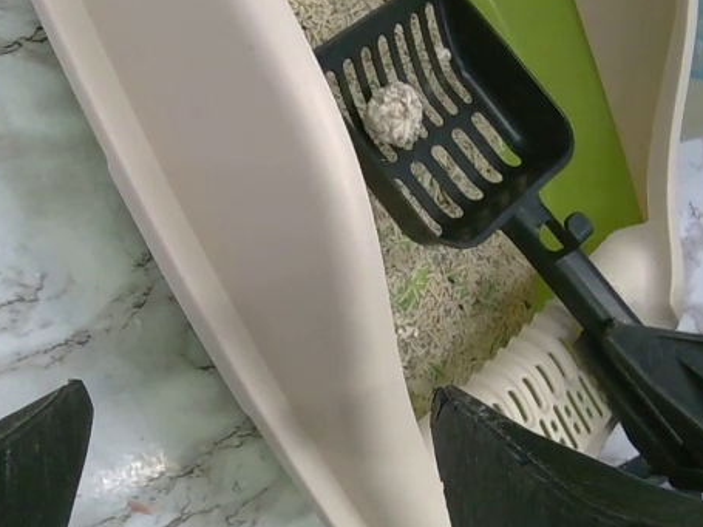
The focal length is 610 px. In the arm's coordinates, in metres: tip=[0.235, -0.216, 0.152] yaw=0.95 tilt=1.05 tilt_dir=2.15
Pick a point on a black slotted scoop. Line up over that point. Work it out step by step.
Black slotted scoop: pixel (689, 394)
Where the gripper would land: (101, 385)
Offset right in the image: about 0.229 m
Offset up in the image: about -0.006 m
Image right, in the arm's axes = (cos(yaw), sin(yaw)) = (cos(0.95), sin(0.95)) = (0.582, 0.813)
Image up, in the arm's axes = (-sin(yaw), cos(yaw)) = (-0.813, 0.582)
Move = offset right * image right + offset up * image up = 0.229 * (0.582, 0.813) + (-0.006) * (-0.813, 0.582) = (0.138, 0.183) m
Goal = tip + move = (0.235, -0.216) + (0.138, 0.183) = (0.373, -0.033) m
Distance to move = sqrt(0.138^2 + 0.183^2) = 0.229 m
Lined up to begin with (within 0.02 m)? 0.229 >= 0.02, so no
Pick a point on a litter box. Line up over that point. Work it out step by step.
Litter box: pixel (184, 53)
Where the gripper would land: (101, 385)
Offset right in the image: about -0.011 m (measured in the arm's xy plane; from this camera angle, the point appears right of the landing spot)
Offset up in the image: about 0.095 m
Image right, in the arm's axes = (cos(yaw), sin(yaw)) = (cos(0.95), sin(0.95)) = (0.582, 0.813)
Image up, in the arm's axes = (-sin(yaw), cos(yaw)) = (-0.813, 0.582)
Move = offset right * image right + offset up * image up = -0.011 * (0.582, 0.813) + 0.095 * (-0.813, 0.582) = (-0.084, 0.046) m
Goal = tip + move = (0.235, -0.216) + (-0.084, 0.046) = (0.151, -0.170) m
Distance to move = sqrt((-0.084)^2 + 0.046^2) = 0.096 m
Lined up to begin with (within 0.02 m)? 0.096 >= 0.02, so no
